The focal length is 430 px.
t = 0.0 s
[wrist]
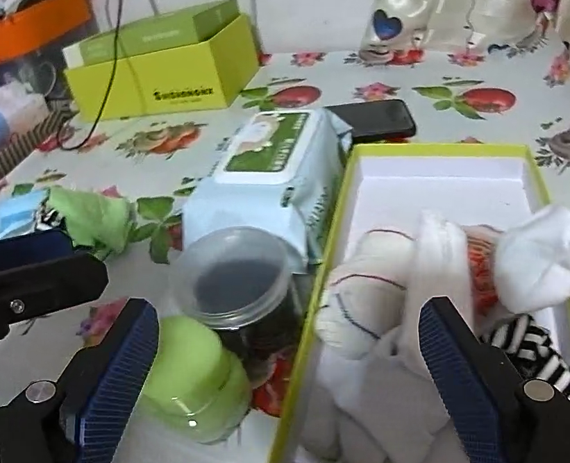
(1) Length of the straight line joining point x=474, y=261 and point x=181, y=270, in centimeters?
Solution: roughly 17.2 centimetres
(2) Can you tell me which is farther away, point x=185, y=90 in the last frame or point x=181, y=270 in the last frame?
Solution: Point x=185, y=90 in the last frame lies farther out.
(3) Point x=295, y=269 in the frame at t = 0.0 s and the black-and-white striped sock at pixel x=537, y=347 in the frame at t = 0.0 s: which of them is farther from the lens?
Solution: Point x=295, y=269 in the frame at t = 0.0 s, it's more distant.
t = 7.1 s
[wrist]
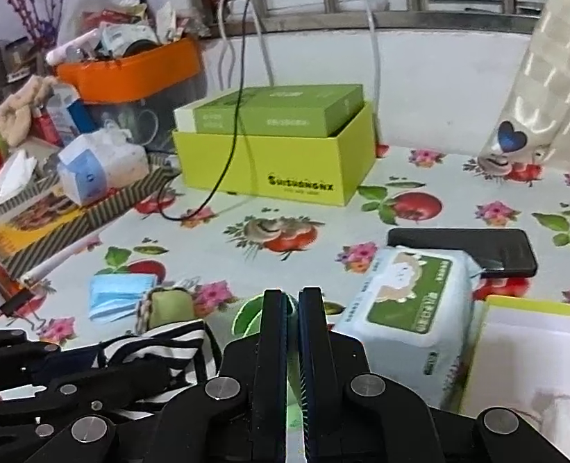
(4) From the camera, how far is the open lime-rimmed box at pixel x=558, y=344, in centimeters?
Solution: 30.6 centimetres.
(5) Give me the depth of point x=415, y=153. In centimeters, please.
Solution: 63.9 centimetres, roughly.
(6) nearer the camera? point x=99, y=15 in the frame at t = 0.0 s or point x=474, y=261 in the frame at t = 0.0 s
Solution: Point x=474, y=261 in the frame at t = 0.0 s, by the look of it.
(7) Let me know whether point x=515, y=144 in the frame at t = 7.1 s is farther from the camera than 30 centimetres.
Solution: Yes.
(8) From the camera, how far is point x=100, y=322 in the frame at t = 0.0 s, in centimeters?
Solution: It's about 30.3 centimetres away.
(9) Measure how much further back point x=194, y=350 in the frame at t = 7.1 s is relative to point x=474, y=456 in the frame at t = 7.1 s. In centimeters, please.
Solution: 13.2 centimetres behind.
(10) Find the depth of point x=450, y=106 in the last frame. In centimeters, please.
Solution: The camera is 57.7 centimetres from point x=450, y=106 in the last frame.
